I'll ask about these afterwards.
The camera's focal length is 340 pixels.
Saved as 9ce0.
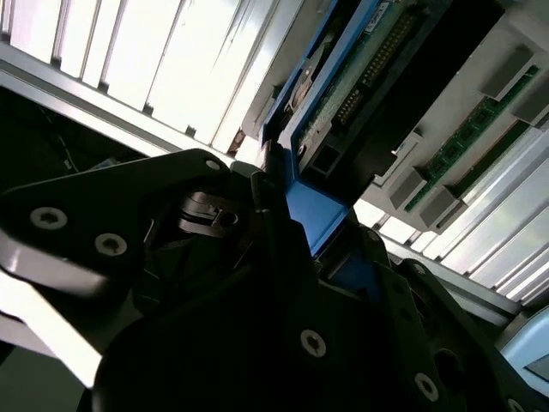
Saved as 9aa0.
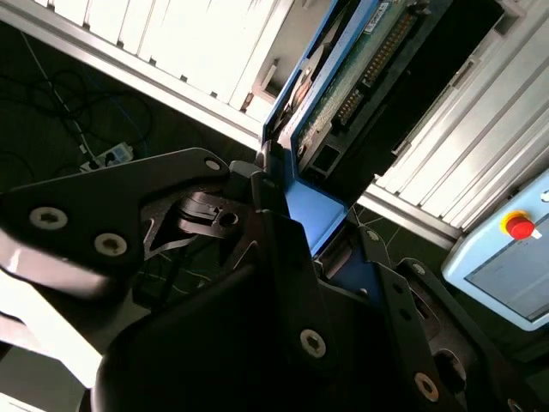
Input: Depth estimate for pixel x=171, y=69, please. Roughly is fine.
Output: Approx. 0.40 metres.
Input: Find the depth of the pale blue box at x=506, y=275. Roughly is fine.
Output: Approx. 0.49 metres.
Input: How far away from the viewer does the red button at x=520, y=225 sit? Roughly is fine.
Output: Approx. 0.43 metres.
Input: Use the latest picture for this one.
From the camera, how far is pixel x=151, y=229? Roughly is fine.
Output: Approx. 0.10 metres.
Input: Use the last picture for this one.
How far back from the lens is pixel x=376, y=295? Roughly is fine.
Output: Approx. 0.10 metres.
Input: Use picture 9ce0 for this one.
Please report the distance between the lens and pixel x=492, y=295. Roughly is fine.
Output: Approx. 0.37 metres.
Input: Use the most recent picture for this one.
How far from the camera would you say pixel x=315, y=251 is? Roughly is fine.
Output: Approx. 0.14 metres.
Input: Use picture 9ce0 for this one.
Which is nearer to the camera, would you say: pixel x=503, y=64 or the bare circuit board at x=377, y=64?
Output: The bare circuit board at x=377, y=64.
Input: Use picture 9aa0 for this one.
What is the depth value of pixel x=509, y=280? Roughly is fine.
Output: Approx. 0.50 metres.
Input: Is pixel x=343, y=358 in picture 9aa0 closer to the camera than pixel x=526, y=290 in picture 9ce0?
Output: Yes.
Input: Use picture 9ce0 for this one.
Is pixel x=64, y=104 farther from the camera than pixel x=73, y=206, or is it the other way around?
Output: Pixel x=64, y=104.
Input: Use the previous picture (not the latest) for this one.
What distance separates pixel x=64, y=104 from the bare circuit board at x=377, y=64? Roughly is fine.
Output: Approx. 0.28 metres.
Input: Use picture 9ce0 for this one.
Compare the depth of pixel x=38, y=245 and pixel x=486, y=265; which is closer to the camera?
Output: Pixel x=38, y=245.
